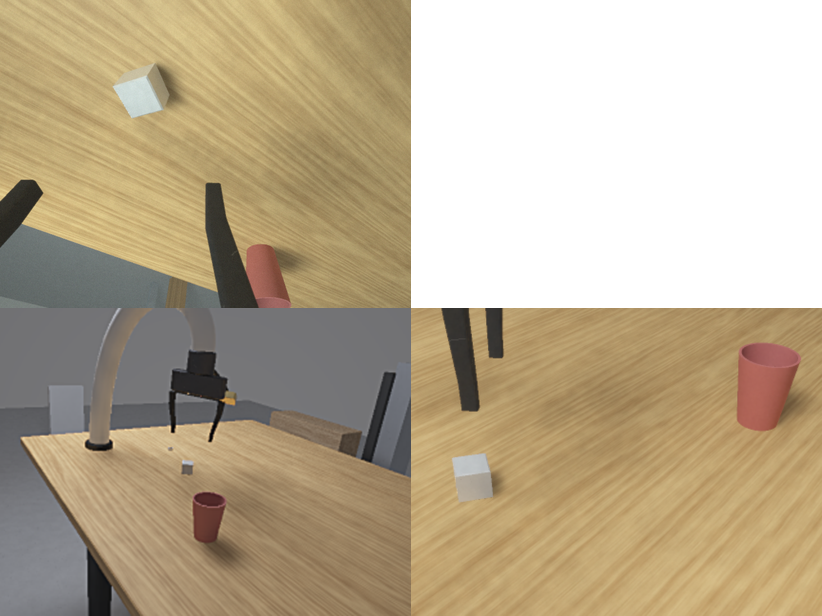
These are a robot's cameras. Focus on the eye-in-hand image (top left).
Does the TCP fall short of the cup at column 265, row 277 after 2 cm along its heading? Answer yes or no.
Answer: yes
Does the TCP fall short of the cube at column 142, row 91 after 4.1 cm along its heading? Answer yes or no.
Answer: yes
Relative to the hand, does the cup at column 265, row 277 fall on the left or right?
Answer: right
